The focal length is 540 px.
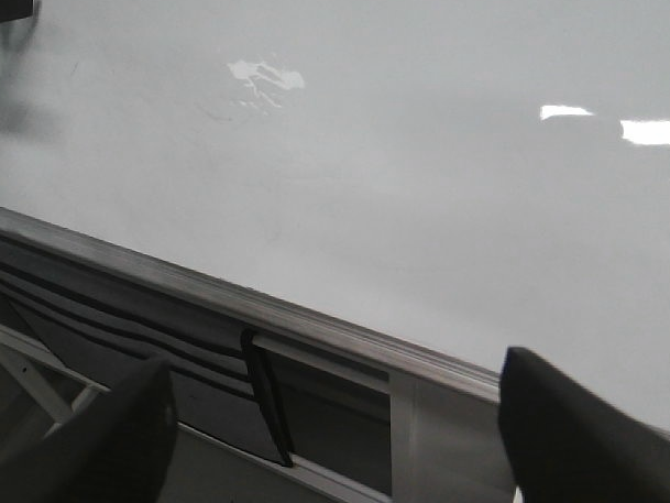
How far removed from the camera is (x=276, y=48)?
330 mm

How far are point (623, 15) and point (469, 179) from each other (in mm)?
104

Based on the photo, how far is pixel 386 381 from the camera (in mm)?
443

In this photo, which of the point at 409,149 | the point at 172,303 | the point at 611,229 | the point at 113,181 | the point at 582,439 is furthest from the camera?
the point at 172,303

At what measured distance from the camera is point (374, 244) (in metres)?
0.330

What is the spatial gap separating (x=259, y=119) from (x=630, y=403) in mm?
270

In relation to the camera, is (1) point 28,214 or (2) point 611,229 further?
(1) point 28,214

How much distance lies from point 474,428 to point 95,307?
40.7 cm

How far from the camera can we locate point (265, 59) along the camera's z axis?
33.4 centimetres

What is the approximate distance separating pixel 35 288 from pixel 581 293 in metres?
0.580

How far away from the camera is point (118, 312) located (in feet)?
1.860

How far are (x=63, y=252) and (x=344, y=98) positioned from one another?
27.3cm

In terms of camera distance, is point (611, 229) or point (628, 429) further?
point (611, 229)

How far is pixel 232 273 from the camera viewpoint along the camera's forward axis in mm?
379

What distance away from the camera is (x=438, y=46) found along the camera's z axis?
0.290 meters

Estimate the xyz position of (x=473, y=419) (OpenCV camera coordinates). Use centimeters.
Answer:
(10.8, 13.1, 42.1)

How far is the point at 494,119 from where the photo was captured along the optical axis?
0.286 m

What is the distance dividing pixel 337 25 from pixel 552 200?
156 mm

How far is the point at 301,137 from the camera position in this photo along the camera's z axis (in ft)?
1.100

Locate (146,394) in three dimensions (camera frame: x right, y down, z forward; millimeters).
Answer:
(-32, 25, 94)

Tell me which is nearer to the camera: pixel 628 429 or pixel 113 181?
pixel 628 429

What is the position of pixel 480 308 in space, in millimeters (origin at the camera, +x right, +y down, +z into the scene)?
(84, 33, 311)

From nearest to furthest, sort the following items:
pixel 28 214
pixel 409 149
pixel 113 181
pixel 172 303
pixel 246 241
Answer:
pixel 409 149
pixel 246 241
pixel 113 181
pixel 28 214
pixel 172 303
